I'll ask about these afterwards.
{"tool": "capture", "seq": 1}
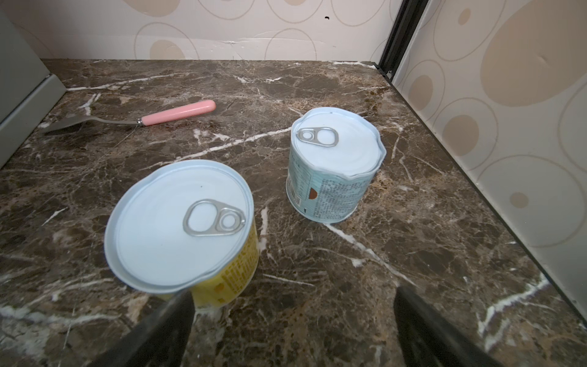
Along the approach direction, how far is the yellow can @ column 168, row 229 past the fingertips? 1.1 inches.
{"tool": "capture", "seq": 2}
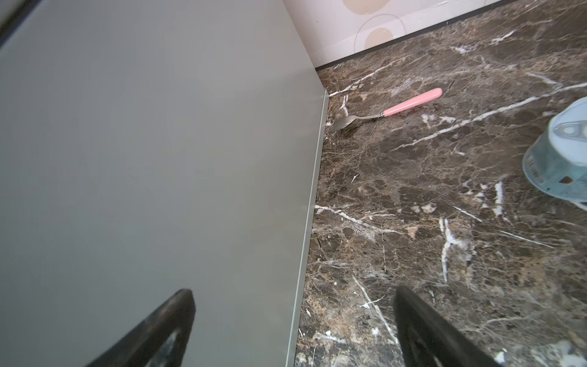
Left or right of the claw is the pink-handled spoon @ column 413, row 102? Right.
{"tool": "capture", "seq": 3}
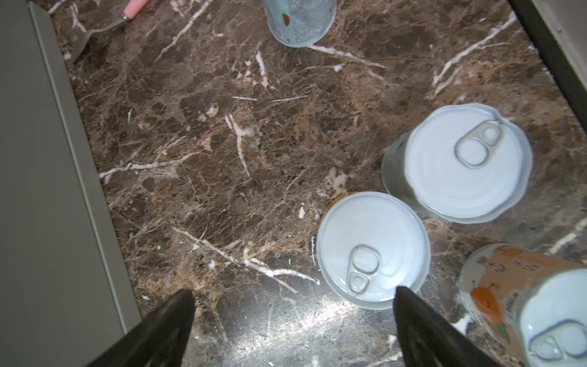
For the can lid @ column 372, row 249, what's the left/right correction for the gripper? 2.2 inches right.
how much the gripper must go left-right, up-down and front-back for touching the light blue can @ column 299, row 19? 0.4 inches right, 5.0 inches up, 6.6 inches forward.
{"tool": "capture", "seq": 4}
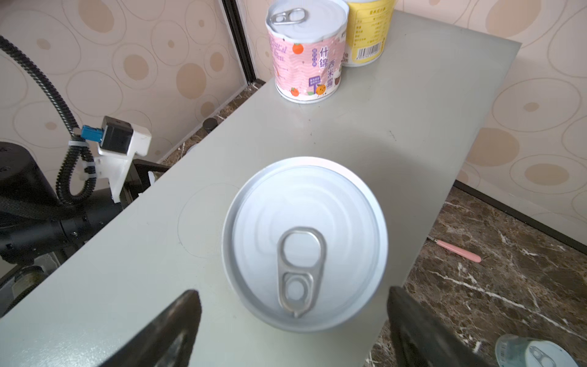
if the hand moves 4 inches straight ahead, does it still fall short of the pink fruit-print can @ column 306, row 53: Yep.
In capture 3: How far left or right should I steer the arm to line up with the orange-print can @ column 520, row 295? 5.9 inches right.
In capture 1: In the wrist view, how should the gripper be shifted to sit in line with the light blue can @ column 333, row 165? 1.2 inches right, 1.2 inches up.
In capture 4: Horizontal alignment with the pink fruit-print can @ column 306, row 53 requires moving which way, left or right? Right.
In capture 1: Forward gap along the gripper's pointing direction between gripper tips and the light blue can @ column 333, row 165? 2.9 inches.
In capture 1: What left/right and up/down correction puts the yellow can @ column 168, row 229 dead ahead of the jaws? 2.6 inches left, 0.7 inches up.
